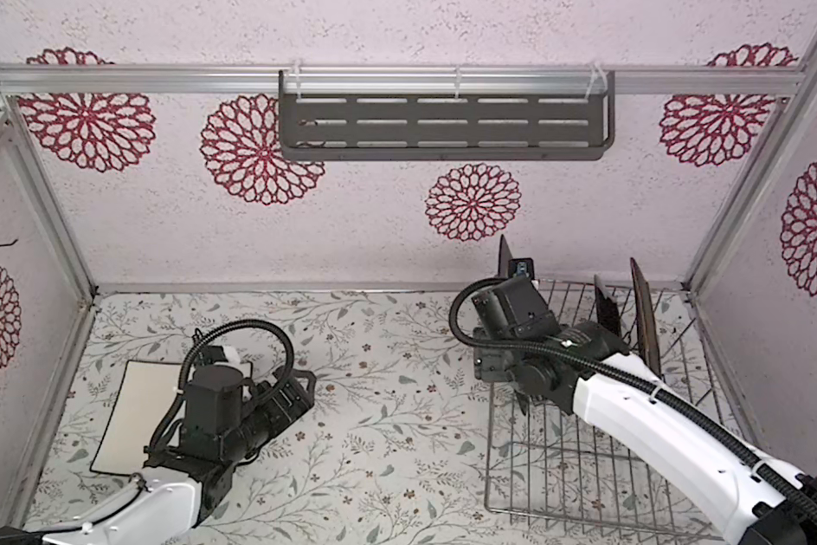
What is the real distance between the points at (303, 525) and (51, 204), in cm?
68.9
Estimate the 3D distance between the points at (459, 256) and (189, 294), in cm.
52.2
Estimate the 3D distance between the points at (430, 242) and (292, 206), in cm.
26.9
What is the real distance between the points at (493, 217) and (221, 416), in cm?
68.4
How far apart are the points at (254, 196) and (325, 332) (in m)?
0.27
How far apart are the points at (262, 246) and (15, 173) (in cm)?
41.9
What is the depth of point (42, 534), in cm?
48.7
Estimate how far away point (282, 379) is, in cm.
82.2
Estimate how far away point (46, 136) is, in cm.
102.5
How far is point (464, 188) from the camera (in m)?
1.12
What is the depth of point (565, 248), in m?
1.23
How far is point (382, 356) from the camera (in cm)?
113.8
